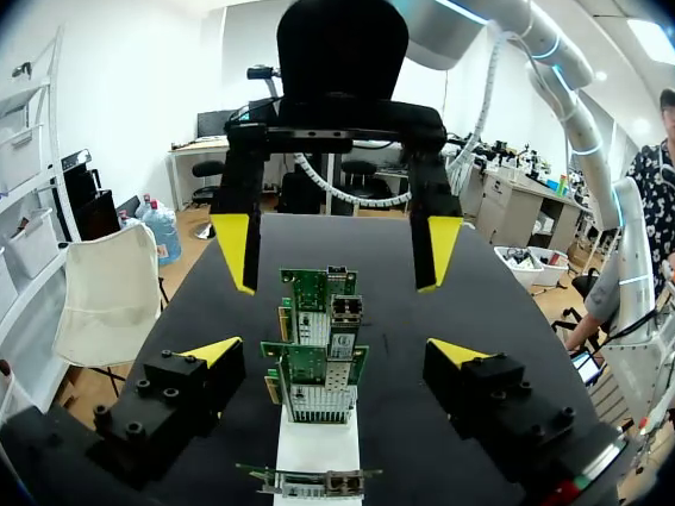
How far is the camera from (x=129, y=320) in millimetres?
773

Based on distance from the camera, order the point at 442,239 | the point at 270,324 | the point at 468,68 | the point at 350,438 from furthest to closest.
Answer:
1. the point at 468,68
2. the point at 270,324
3. the point at 350,438
4. the point at 442,239

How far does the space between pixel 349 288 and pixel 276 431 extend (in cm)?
17.3

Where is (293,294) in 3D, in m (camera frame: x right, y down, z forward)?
(-0.038, 0.036, 0.214)

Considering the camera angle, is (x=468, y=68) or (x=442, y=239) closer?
(x=442, y=239)

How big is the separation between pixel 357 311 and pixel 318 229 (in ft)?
1.602

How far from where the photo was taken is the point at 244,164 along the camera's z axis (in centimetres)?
12.5

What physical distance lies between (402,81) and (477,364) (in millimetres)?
3108

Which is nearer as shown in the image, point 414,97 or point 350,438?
point 350,438

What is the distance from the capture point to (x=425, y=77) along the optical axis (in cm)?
227.7

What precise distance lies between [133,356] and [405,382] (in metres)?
0.999

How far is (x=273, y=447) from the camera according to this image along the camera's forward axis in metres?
0.192

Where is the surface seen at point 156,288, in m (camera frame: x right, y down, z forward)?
(-0.680, 0.137, 0.759)

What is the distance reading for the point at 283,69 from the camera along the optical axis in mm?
114

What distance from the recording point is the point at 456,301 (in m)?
0.396

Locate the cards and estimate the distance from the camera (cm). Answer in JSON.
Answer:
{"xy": [320, 382], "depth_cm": 15.8}

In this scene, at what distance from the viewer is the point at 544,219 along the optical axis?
1694 mm

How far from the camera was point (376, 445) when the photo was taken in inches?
7.85
